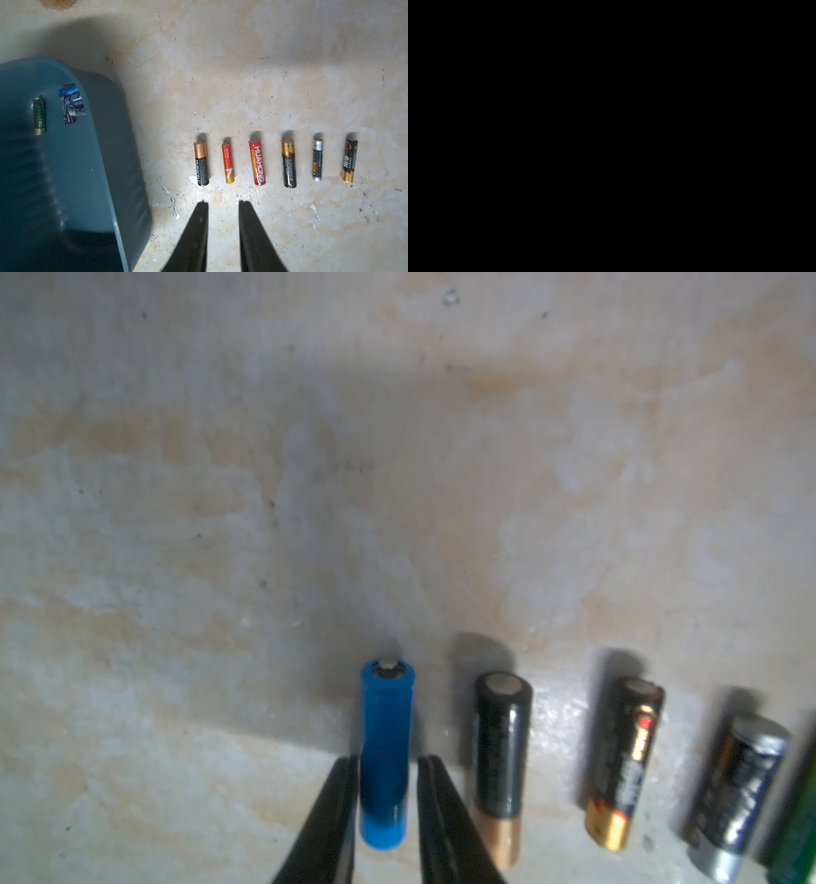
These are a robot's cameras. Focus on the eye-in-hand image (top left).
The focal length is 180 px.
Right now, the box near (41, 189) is 28.1 centimeters from the gripper tips.
